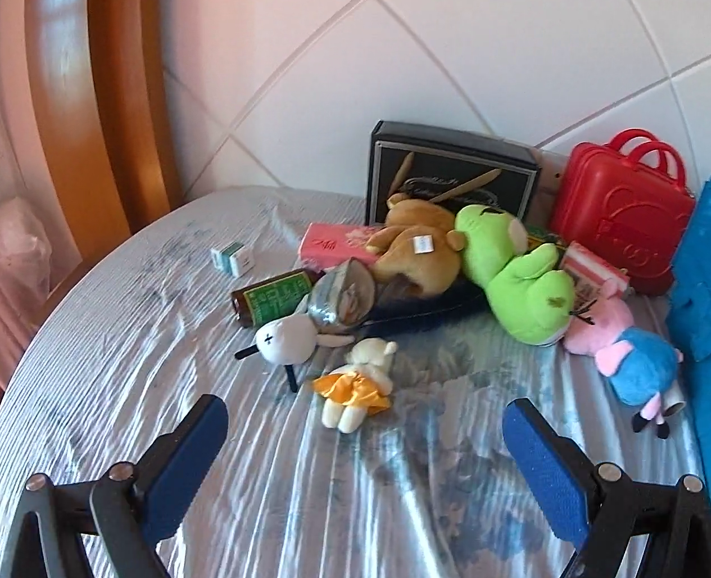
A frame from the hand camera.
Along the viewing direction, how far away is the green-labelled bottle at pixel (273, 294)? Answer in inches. 16 in
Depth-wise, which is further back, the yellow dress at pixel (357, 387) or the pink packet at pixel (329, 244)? the pink packet
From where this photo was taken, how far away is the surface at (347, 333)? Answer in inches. 16 in
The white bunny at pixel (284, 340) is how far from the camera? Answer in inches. 14 in
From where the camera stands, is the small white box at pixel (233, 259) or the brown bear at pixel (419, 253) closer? the brown bear
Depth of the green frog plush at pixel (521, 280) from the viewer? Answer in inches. 14 in
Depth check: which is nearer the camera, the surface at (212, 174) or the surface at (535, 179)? the surface at (535, 179)
